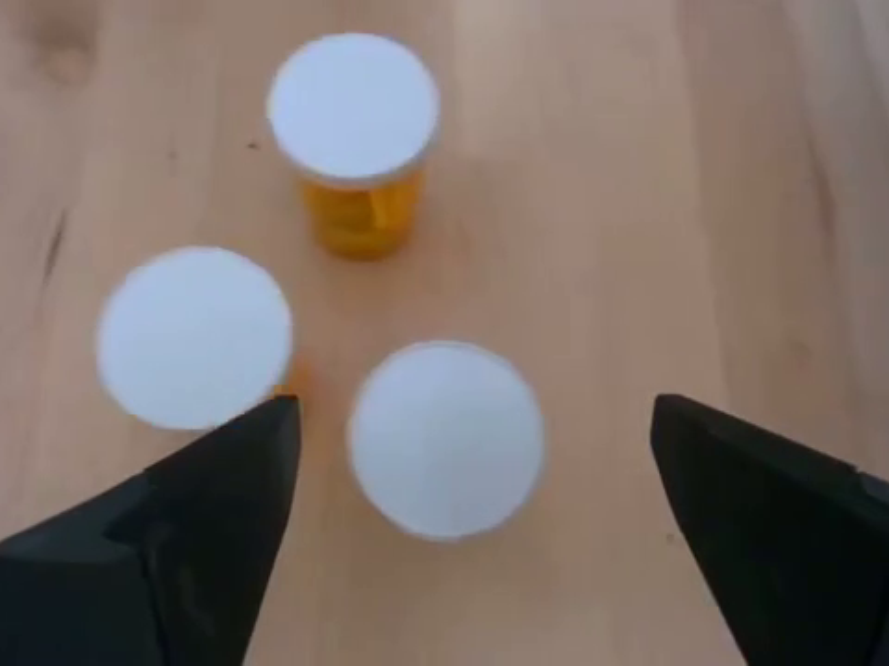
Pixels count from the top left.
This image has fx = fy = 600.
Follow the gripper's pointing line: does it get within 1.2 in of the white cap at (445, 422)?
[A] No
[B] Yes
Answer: B
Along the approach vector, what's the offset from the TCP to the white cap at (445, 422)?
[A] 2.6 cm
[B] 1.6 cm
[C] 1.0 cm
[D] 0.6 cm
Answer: A
